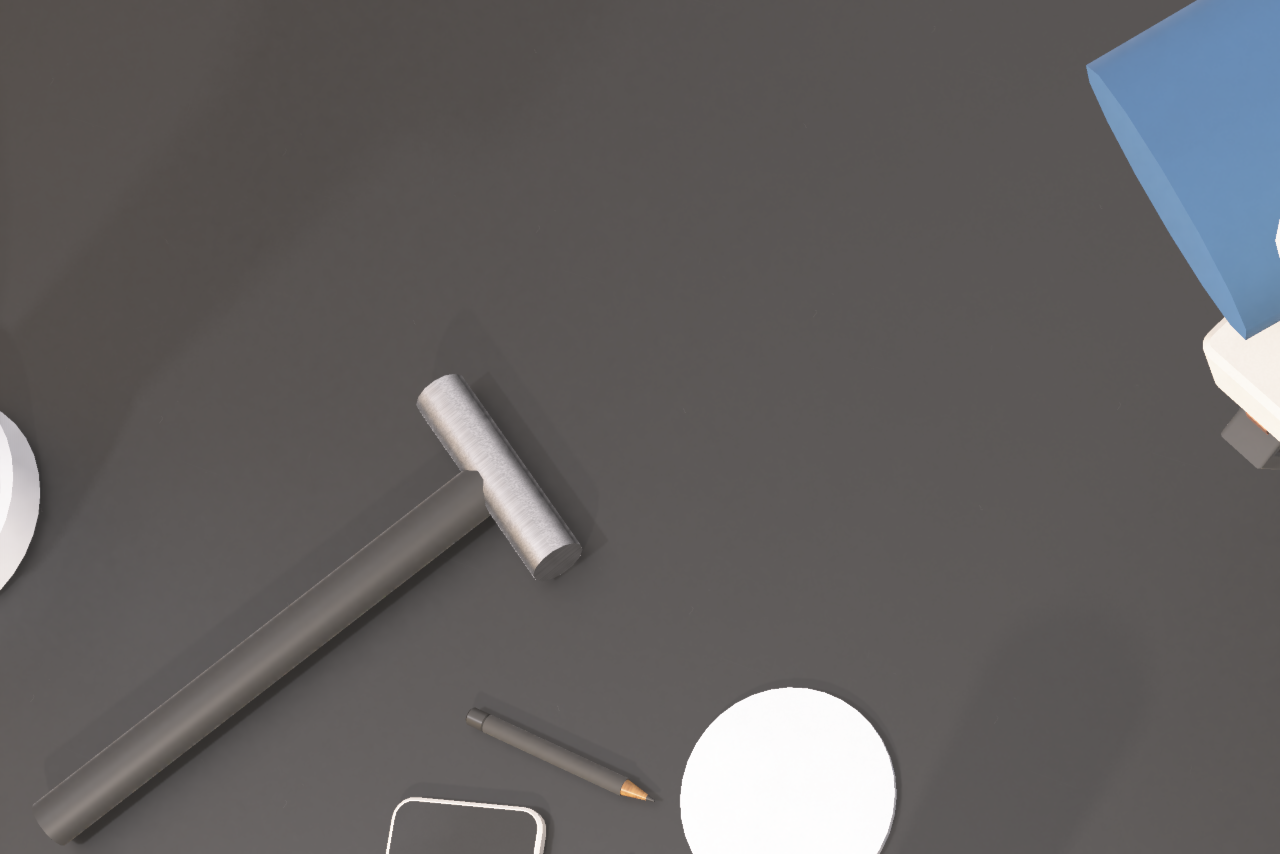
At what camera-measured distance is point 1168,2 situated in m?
1.316

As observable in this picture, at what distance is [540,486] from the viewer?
133.8 cm

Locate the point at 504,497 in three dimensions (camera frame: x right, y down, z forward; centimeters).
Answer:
(-6.4, 3.3, 131.2)

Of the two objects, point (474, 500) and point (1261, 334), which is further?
point (474, 500)

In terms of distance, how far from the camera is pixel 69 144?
1.489 m

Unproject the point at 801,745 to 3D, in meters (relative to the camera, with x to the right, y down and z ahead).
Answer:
(0.072, 0.143, 1.252)

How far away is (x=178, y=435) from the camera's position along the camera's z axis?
1410 millimetres

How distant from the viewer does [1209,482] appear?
1.236 m

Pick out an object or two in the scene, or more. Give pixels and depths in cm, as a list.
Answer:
- hammer (333, 604): 132.5 cm

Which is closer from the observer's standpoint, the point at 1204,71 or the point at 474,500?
the point at 1204,71

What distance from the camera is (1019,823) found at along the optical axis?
3.984 ft

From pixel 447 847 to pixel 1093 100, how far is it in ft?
1.510

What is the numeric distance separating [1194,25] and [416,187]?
645 millimetres

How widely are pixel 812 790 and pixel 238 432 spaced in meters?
0.356

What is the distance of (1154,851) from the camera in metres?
1.193

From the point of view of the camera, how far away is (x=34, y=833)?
1.363 m

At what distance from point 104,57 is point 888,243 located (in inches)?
17.97

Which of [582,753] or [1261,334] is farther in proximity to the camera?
[582,753]
